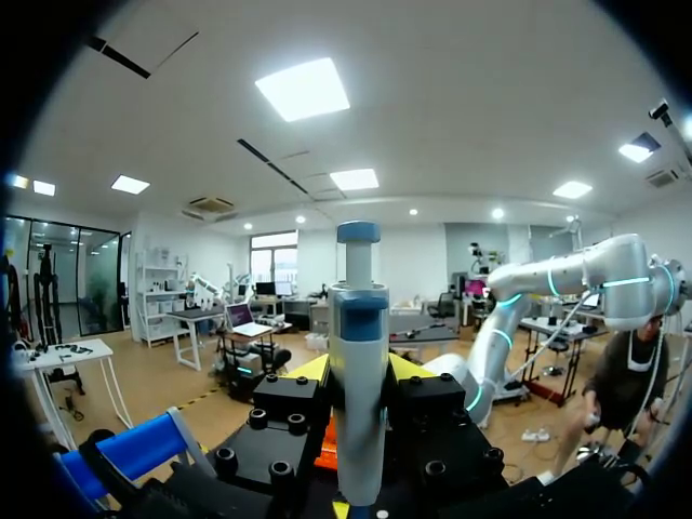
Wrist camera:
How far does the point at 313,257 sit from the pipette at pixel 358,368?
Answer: ~5.57 m.
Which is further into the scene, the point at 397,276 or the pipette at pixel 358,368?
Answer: The point at 397,276.
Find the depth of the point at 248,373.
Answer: ~2.25 m.
